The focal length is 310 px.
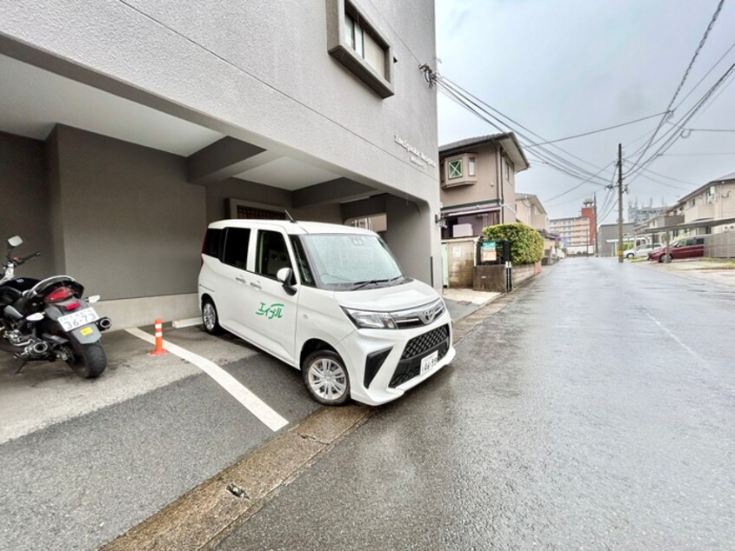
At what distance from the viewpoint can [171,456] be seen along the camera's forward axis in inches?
93.7

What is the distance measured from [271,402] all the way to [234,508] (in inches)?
52.2

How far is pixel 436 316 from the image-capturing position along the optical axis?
11.5 feet

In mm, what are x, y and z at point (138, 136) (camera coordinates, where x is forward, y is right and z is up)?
(5229, -3835, 2342)

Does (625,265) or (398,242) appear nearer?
(398,242)

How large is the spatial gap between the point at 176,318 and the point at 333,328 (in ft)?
15.6

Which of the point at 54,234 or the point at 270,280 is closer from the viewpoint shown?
the point at 270,280

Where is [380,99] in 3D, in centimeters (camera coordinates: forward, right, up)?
(683, 28, 385)

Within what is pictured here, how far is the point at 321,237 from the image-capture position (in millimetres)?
3794

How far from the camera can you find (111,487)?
6.77 ft

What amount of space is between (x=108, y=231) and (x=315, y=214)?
551 cm

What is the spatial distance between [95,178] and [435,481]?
6564mm

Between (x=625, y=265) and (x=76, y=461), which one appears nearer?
(x=76, y=461)

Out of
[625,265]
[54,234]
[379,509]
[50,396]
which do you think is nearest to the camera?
[379,509]

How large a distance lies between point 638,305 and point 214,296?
1013cm

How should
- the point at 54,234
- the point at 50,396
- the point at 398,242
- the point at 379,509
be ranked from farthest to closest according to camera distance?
1. the point at 398,242
2. the point at 54,234
3. the point at 50,396
4. the point at 379,509

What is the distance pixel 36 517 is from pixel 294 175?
22.1 feet

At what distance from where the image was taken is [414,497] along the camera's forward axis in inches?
79.3

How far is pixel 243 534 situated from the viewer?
1.77 m

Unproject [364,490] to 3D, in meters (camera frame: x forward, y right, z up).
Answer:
(2.09, -0.02, -1.43)

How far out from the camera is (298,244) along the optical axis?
357 centimetres

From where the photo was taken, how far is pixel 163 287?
606 centimetres
